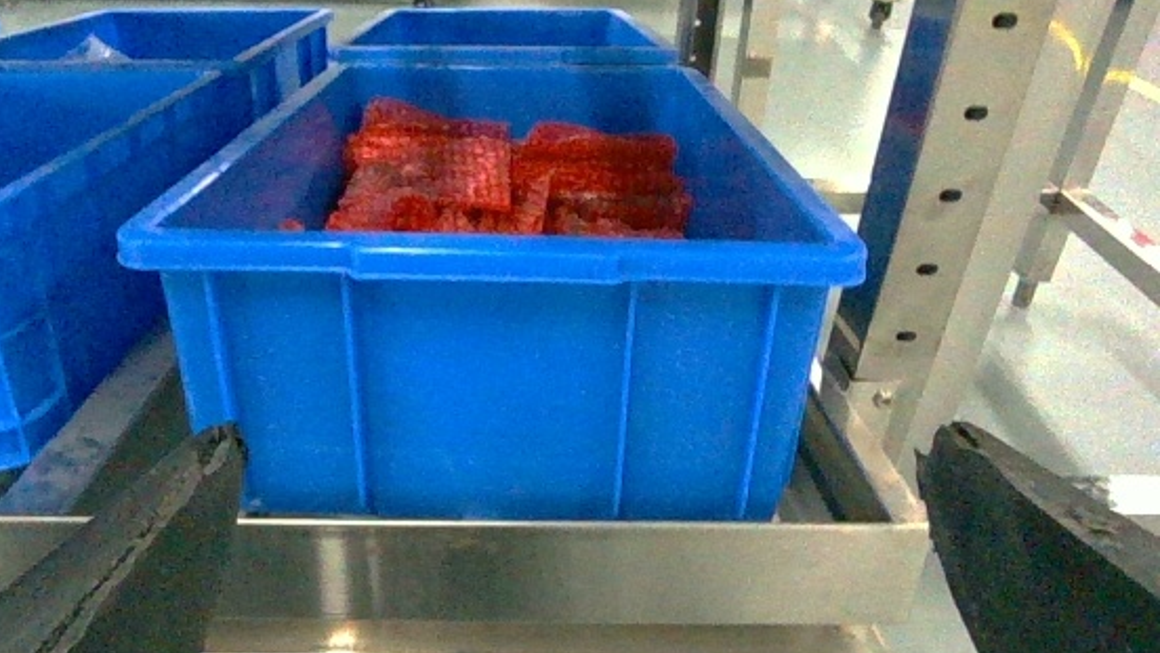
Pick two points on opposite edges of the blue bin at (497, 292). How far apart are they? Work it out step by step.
Real span ≈ 31.5 cm
Endpoints: (167, 292), (826, 292)
Span in pixels = 826 - 167 = 659 px
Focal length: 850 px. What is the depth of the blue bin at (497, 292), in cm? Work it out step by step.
Distance = focal length · real span / span in pixels = 850 · 31.5 / 659 = 40.6 cm
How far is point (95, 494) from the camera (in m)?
0.471
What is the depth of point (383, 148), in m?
0.773
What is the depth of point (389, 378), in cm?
42.0
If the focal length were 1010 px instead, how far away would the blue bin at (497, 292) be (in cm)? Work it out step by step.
Distance = focal length · real span / span in pixels = 1010 · 31.5 / 659 = 48.3 cm
